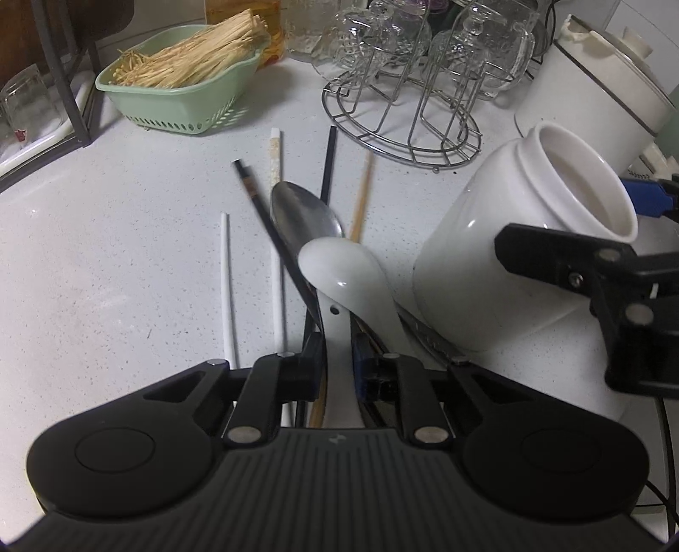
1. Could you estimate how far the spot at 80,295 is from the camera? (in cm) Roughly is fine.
Depth: 16 centimeters.
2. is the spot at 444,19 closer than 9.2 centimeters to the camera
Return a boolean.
false
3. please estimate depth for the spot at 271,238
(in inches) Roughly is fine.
Depth: 8 inches.
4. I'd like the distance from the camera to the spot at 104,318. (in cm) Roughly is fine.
16 centimeters from the camera.
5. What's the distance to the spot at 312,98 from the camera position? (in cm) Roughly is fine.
It's about 29 centimeters away.
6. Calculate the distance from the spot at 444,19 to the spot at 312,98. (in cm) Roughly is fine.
16 centimeters or so.
